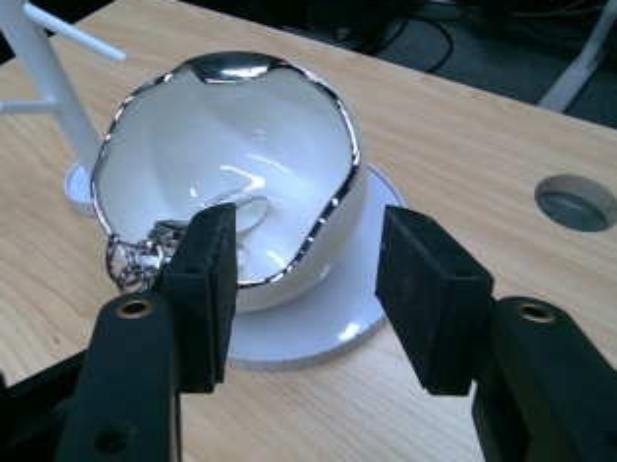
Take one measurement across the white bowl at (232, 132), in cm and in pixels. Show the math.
Actual span ≈ 13.2 cm
Edges: (111, 128), (355, 221)
Apparent span = √((355 − 111)² + (221 − 128)²) = 261 px
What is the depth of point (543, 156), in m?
0.303
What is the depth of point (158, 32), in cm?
47.8
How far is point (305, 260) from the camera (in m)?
0.183
